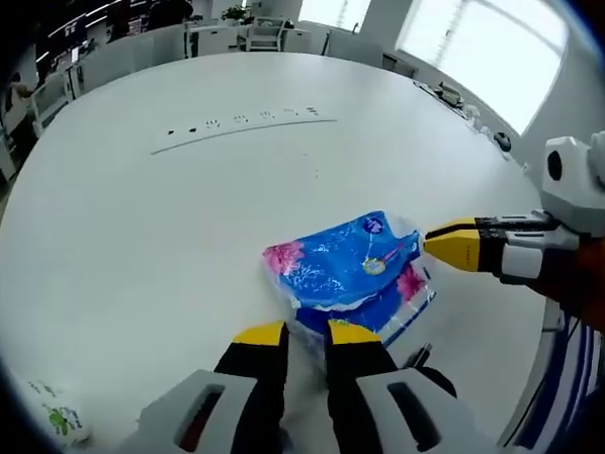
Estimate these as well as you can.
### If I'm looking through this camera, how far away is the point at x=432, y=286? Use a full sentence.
The distance between the lens and the point at x=432, y=286 is 180 mm.

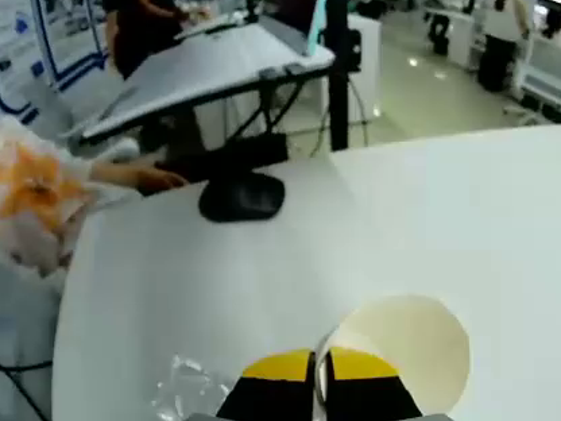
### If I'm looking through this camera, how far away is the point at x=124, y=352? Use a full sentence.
The distance between the lens and the point at x=124, y=352 is 206 mm.

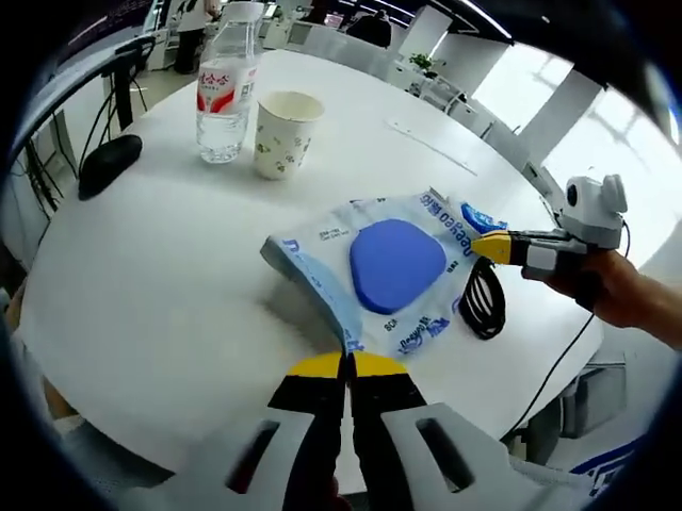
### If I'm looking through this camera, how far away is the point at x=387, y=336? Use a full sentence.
The distance between the lens and the point at x=387, y=336 is 144 mm.

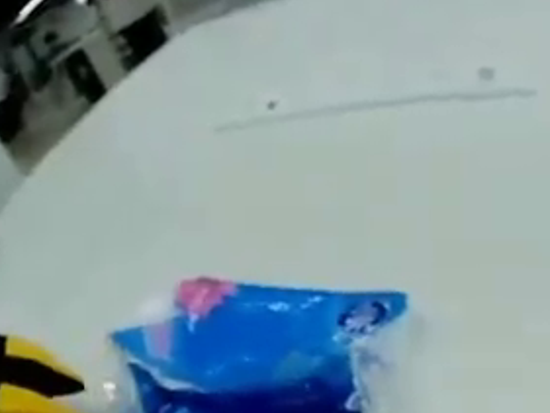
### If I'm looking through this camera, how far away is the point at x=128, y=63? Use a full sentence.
The distance between the lens and the point at x=128, y=63 is 3715 mm.

